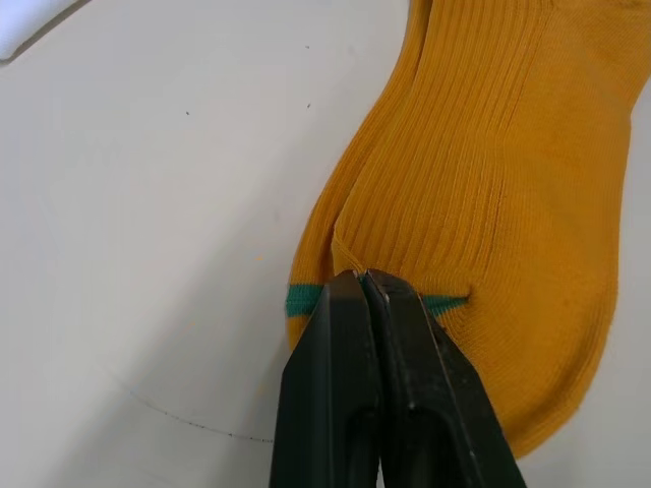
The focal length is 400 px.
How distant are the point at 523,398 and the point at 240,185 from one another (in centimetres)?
10.2

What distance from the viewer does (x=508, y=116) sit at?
0.129m

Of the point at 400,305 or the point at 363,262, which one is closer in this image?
the point at 400,305

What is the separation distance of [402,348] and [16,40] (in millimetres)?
186

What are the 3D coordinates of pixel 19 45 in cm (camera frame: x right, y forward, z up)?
(-12.0, 15.6, 7.8)

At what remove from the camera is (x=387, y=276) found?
0.280 feet

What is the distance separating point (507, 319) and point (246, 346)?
0.069 metres

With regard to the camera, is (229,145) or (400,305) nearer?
(400,305)

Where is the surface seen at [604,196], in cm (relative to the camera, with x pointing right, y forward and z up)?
(8.7, 12.4, 1.5)

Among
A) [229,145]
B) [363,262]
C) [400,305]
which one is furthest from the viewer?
[229,145]

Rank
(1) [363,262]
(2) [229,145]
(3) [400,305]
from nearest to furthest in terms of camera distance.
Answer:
1. (3) [400,305]
2. (1) [363,262]
3. (2) [229,145]

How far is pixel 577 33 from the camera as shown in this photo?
14.4 centimetres

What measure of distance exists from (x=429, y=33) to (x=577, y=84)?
0.178 ft

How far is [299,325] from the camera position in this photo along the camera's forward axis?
0.367 feet

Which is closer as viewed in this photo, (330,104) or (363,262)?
(363,262)

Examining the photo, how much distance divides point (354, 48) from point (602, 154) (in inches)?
3.87

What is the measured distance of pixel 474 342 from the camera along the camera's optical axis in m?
0.099

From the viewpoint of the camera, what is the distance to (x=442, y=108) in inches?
5.12

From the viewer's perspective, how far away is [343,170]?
0.126 m

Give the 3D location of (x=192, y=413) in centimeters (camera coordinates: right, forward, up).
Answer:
(-3.5, 10.6, -4.5)

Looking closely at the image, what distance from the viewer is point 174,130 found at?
5.63 inches

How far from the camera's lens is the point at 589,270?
111 mm
